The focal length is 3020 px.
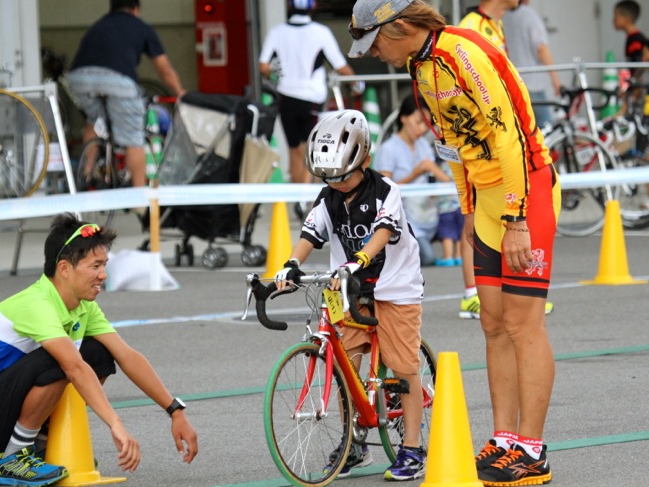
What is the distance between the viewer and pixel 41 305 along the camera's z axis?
36.3 feet

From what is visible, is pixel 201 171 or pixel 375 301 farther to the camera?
pixel 201 171

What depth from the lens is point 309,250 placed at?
1136 centimetres

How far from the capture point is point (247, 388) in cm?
1506

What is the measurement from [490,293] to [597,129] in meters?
17.9

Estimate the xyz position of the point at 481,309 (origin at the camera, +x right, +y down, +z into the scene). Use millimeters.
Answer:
(594, 250, 11413)

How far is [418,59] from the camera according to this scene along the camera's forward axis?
35.6ft

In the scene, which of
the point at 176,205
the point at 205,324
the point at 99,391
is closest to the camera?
the point at 99,391

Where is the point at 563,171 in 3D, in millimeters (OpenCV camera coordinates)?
(2160, -651, 27246)

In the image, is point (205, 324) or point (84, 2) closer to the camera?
point (205, 324)

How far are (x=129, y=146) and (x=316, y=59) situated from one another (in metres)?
3.35

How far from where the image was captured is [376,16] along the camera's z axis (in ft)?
35.3

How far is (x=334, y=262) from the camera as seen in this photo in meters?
11.8

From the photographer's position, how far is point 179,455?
1243 cm

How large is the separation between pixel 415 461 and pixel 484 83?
160 cm

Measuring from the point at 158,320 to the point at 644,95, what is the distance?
1175 cm

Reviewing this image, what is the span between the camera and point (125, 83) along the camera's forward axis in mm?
26706

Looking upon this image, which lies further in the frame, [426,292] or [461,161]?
[426,292]

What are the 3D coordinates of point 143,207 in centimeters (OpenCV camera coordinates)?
(-143, -29, 2389)

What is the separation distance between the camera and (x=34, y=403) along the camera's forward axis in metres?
11.1

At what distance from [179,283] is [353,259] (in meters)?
12.7

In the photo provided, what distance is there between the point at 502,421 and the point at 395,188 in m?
0.99

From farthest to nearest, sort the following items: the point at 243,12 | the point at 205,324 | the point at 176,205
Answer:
the point at 243,12
the point at 176,205
the point at 205,324
